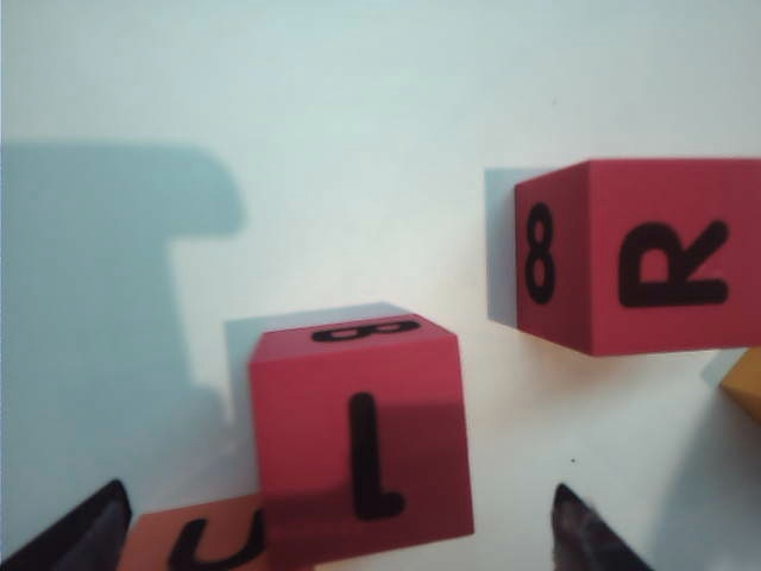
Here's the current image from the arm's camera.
Question: To grab the orange block located at (741, 383), do I steer left or right?
Answer: Right.

Question: How far is the orange block located at (741, 383) in front of your fingers, counting only the gripper's forward direction?
Answer: 86 mm.

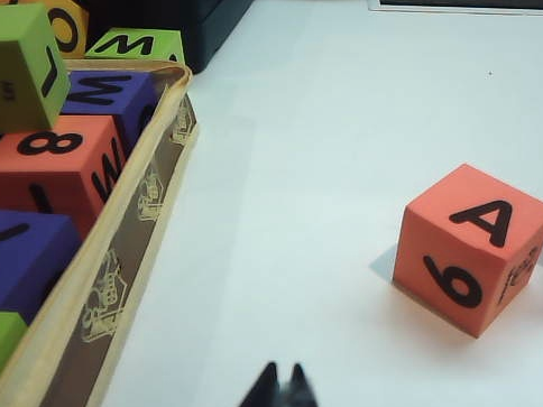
Question: To grab the lime-green block located at (17, 83), do I steer left or right?
Answer: Left.

Question: How far is the lime-green block located at (17, 83) in front of your fingers, counting only the gripper's forward direction?
Answer: 174 mm.

